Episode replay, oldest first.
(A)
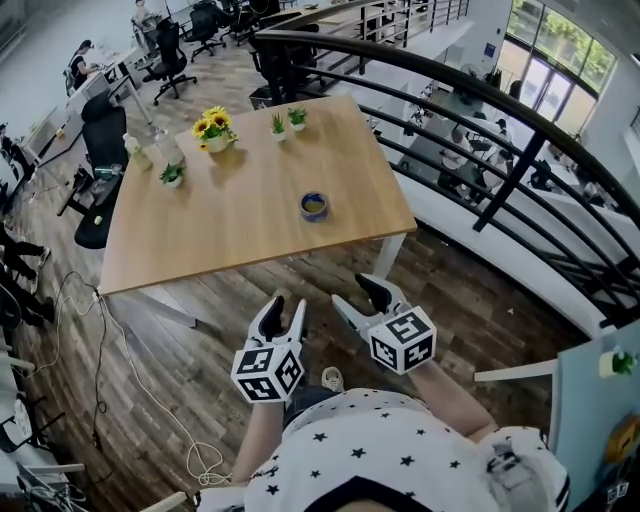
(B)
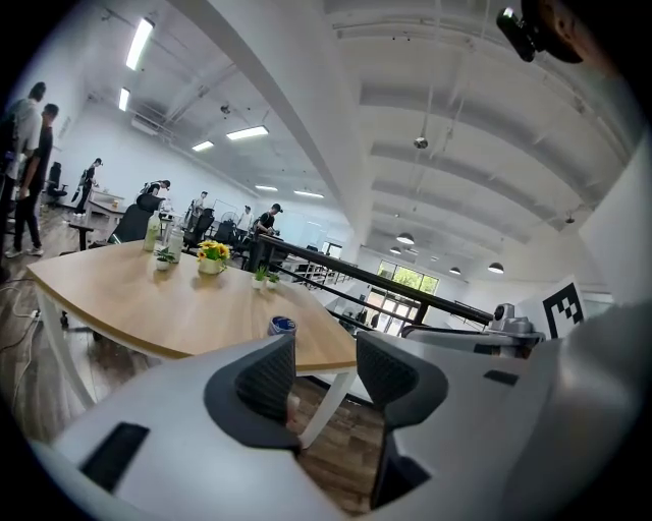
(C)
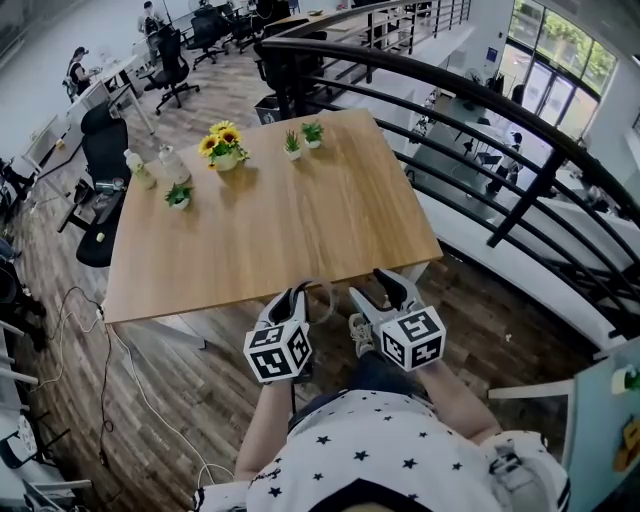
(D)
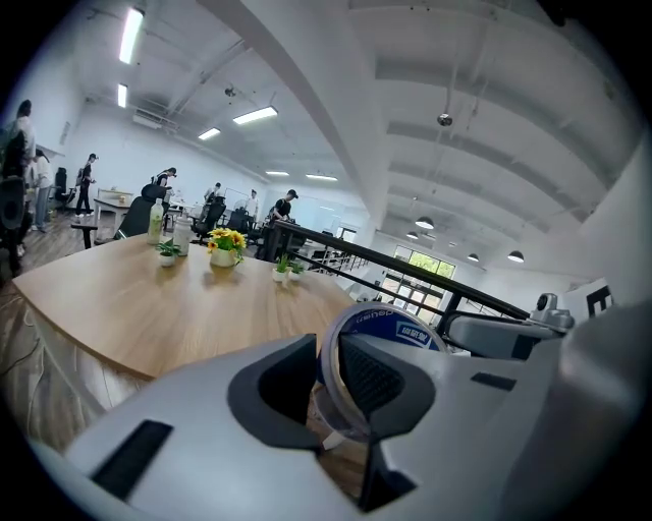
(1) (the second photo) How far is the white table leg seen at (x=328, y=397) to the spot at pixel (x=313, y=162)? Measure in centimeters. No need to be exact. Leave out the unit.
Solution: 236
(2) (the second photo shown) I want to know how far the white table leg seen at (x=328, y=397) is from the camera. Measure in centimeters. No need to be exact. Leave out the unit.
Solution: 51
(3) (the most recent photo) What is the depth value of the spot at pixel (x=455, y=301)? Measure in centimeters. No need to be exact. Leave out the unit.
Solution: 85
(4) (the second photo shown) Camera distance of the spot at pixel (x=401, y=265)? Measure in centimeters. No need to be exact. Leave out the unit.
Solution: 582
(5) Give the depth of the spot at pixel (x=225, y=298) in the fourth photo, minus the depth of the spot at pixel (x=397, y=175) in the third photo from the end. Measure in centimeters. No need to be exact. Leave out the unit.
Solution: -312
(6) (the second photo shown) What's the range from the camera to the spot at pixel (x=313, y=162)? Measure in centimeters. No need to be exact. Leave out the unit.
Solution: 189
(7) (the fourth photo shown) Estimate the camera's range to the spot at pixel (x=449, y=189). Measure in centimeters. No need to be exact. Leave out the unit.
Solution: 345
